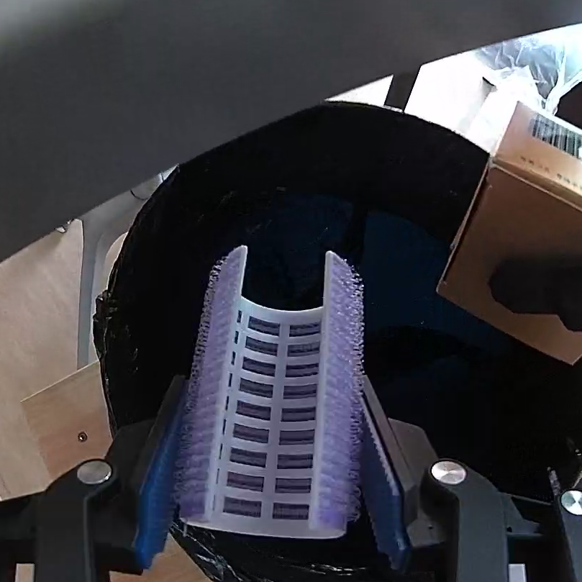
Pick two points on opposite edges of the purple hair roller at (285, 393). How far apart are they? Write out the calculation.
True size ≈ 3.7 cm
Edge pixels: (188, 386), (362, 399)
Size in the image = √((362 - 188)² + (399 - 386)²) = 174 px
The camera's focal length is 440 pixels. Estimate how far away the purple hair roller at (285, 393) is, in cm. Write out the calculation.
Depth = focal length · true size / size in the image = 440 · 3.7 / 174 = 9.4 cm
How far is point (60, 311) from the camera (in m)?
0.854
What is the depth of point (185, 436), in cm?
8.4
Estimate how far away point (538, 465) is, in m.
0.161
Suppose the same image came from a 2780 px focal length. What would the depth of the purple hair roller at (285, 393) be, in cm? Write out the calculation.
Depth = focal length · true size / size in the image = 2780 · 3.7 / 174 = 59.1 cm
